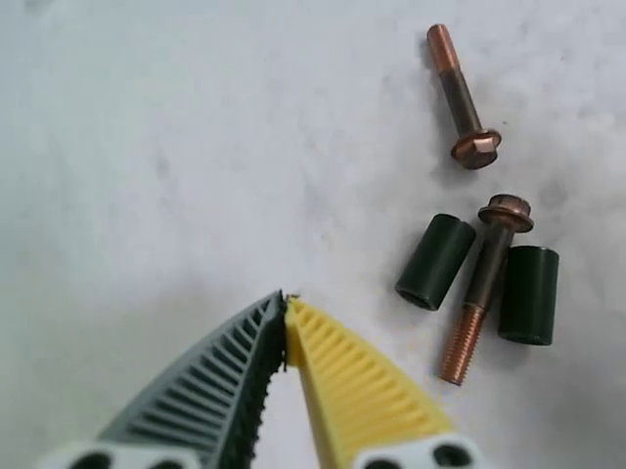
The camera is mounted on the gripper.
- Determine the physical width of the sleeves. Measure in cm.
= 1.7
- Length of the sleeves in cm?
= 3.7
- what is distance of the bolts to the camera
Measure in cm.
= 19.3
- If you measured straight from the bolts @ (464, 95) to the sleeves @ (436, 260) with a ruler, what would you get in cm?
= 7.9
